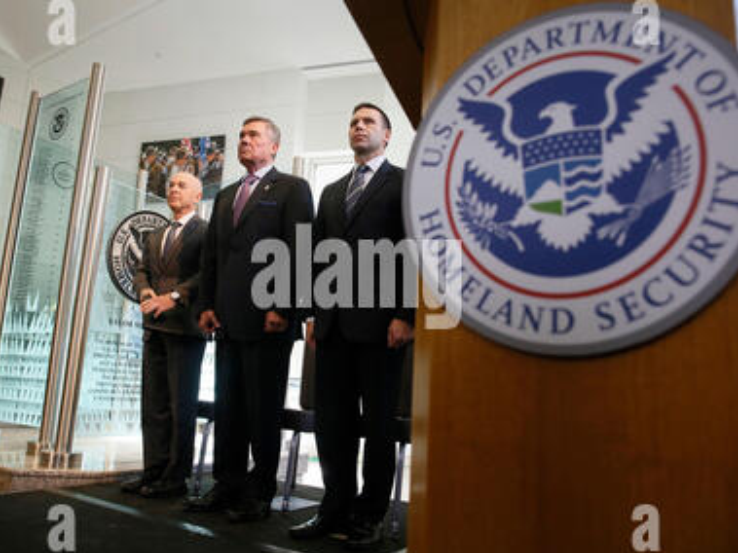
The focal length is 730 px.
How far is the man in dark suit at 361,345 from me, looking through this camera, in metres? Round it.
about 2.7 m
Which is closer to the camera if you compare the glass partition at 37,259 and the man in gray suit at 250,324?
the man in gray suit
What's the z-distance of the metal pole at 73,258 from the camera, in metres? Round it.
about 4.2 m
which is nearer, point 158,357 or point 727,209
point 727,209
